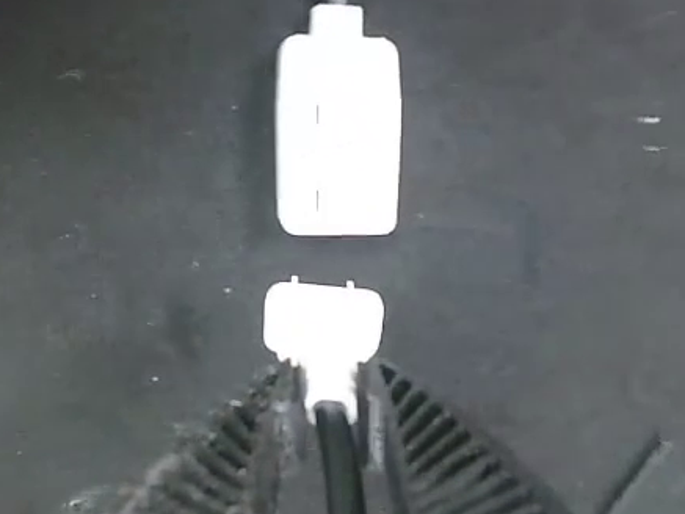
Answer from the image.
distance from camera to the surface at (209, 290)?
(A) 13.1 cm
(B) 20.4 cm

(B) 20.4 cm

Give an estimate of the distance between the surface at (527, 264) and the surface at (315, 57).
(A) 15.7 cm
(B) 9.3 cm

(B) 9.3 cm

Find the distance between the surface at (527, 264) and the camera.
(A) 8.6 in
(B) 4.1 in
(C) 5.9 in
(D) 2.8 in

(A) 8.6 in

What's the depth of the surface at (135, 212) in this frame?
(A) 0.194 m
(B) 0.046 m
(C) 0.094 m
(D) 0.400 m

(A) 0.194 m

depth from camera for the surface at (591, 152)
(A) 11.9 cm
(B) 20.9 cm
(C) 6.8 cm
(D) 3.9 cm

(B) 20.9 cm

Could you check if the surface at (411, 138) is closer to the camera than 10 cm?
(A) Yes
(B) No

(B) No

